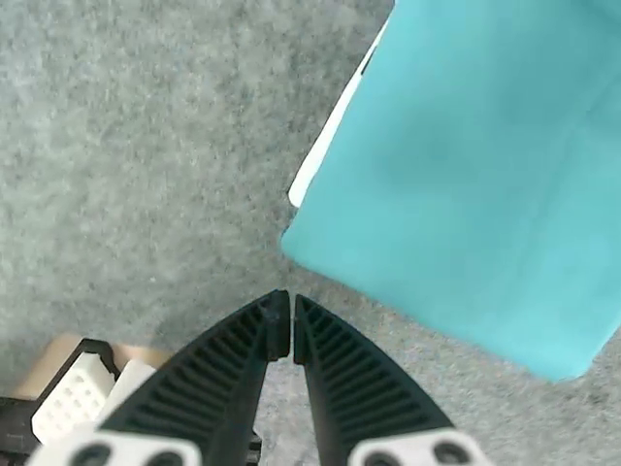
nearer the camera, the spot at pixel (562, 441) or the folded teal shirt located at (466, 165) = folded teal shirt located at (466, 165)
